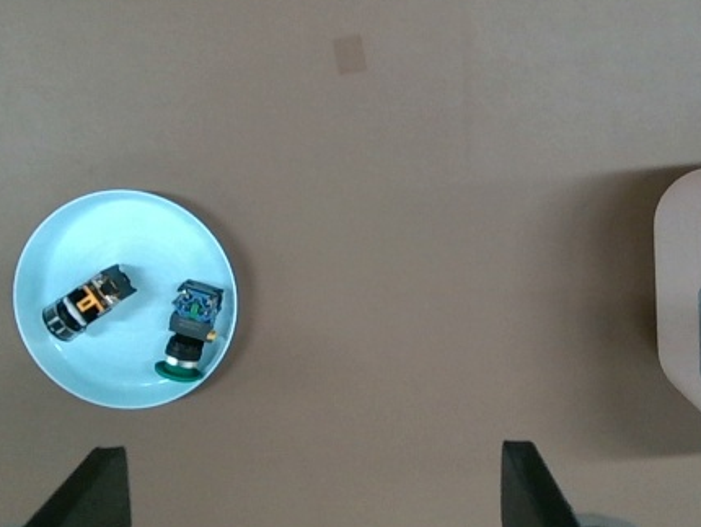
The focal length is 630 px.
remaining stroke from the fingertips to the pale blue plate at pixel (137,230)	372 mm
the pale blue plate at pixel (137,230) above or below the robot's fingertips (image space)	above
